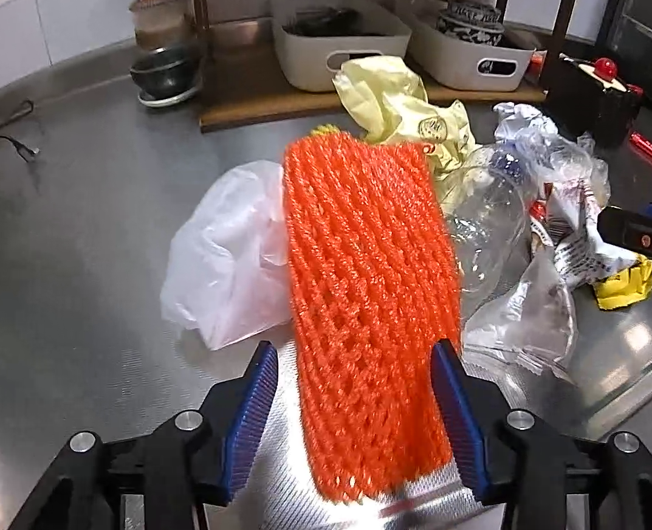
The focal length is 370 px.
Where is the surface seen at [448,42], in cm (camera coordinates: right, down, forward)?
(13.3, -24.9, 34.7)

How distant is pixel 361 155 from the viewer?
0.468ft

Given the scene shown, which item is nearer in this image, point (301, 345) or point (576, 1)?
point (301, 345)

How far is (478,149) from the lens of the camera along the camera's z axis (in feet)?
0.970

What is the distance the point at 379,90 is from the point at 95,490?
0.232m

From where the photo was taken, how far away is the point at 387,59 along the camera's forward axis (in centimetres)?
20.7

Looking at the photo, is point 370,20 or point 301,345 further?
point 370,20

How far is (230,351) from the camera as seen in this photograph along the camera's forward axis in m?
0.198

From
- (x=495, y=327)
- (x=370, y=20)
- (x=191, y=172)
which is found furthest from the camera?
(x=370, y=20)

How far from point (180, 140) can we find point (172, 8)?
19.0 cm

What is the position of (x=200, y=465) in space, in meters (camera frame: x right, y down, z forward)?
(-0.026, 0.041, 0.065)

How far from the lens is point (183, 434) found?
0.231 ft

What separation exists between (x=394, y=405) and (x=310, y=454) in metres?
0.041

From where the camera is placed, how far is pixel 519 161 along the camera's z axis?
255 mm

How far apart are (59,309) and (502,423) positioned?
0.263m

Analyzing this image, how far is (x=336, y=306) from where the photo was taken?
129 mm

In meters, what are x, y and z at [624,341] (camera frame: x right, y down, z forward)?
(0.206, 0.056, 0.195)

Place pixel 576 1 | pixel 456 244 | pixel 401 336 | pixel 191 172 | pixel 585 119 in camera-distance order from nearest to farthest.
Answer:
pixel 401 336
pixel 456 244
pixel 191 172
pixel 585 119
pixel 576 1

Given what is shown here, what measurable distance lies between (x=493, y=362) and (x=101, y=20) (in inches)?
24.11

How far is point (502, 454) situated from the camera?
0.063 metres

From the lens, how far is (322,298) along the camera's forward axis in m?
0.131

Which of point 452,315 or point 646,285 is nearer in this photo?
point 452,315

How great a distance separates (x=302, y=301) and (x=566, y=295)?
14.2cm
